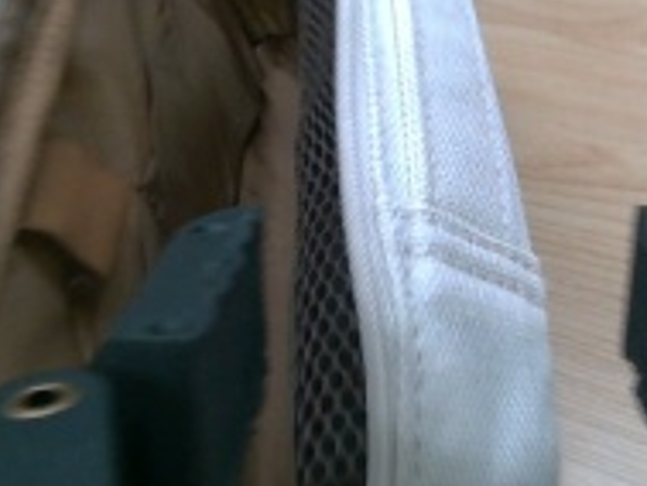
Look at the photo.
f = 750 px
The point at x=66, y=196 closer than 3 inches to the lens? Answer yes or no. Answer: no
Is the point at x=457, y=114 nearer to the point the photo was taken from than the point at x=402, y=313? Answer yes or no. Answer: no
Please report the distance between the lens and the point at x=220, y=114. Answer: ~9.2 inches
The point at x=604, y=463 closer than the point at x=388, y=296? Answer yes or no. Answer: no
camera to the point at x=97, y=165 distance pls Answer: ~6.7 inches
Can you estimate how far the point at x=402, y=313 is from the point at x=457, y=114? Answer: ~1.5 inches
Distance between the point at x=388, y=296 and the point at x=220, y=114 please Answer: ~6.0 inches
Measure the straight-line distance from the point at x=97, y=165 to the point at x=604, y=463. Answer: ~5.3 inches
